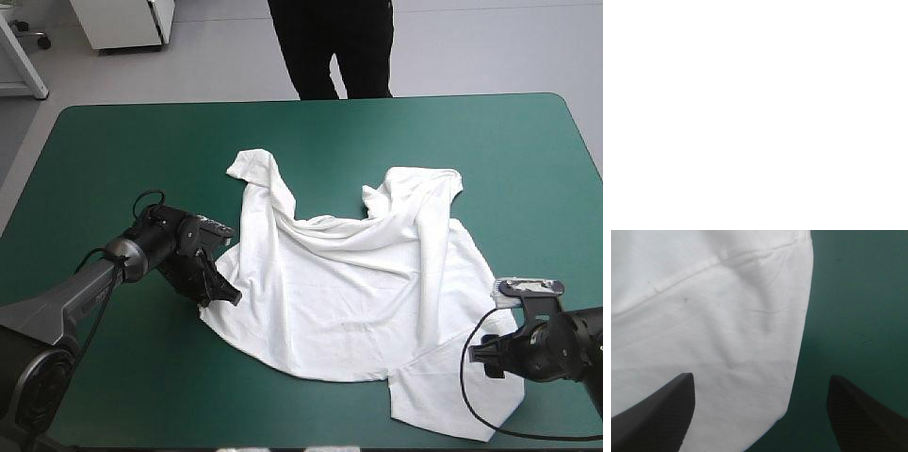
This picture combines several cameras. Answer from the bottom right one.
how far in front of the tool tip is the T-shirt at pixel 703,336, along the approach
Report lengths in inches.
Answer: Approx. 2.1 in
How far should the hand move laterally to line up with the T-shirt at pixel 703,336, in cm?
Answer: Left 4.2 cm
